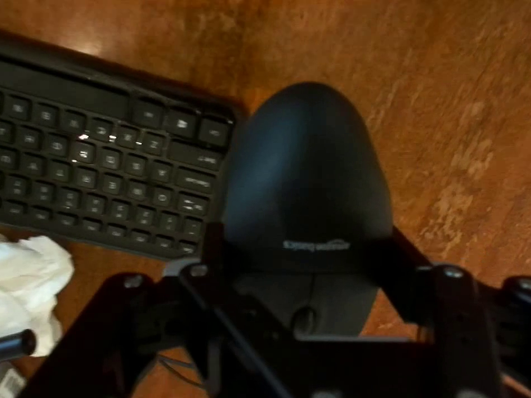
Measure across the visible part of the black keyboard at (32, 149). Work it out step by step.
True span: about 13.5 cm
Endpoints: (15, 226), (55, 48)
Span in the image = sqrt((55 - 15)^2 + (226 - 48)^2) = 182 px
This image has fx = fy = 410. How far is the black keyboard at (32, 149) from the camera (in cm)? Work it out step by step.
Distance from the camera = focal length * true span / span in the image = 410 * 13.5 / 182 = 30.4 cm
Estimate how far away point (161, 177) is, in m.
0.30
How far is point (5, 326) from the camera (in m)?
0.35
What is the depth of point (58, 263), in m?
0.34
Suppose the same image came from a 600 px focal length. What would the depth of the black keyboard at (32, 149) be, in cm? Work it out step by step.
Distance from the camera = focal length * true span / span in the image = 600 * 13.5 / 182 = 44.5 cm
